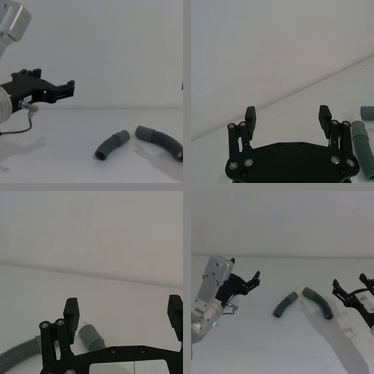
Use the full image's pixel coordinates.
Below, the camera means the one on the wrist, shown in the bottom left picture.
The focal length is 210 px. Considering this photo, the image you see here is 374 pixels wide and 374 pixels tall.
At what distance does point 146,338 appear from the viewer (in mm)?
325

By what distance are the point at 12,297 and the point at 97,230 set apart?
216 mm

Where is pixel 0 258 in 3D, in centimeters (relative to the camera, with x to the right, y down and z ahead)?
(-23.2, -6.1, 55.9)

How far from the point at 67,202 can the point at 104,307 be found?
227 mm

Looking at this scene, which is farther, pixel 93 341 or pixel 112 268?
pixel 112 268

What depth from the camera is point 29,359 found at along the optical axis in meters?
0.30

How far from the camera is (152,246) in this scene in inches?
16.04

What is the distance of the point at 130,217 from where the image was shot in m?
0.39

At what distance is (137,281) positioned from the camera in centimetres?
46.5

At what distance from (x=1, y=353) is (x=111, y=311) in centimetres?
18.9

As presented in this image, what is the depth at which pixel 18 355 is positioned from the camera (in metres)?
0.29

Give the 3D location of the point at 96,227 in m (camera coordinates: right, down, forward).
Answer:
(0.011, -0.114, 0.432)

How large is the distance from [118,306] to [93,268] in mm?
132

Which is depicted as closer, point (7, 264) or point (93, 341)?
point (93, 341)

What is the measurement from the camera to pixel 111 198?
0.39m

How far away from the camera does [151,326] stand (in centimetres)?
34.8
